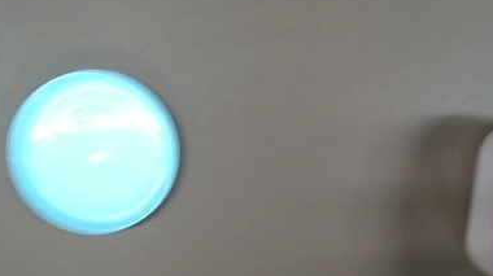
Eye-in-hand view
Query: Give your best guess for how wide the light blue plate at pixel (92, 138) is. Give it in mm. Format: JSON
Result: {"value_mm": 190}
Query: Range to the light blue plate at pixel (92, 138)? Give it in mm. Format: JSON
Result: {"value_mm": 576}
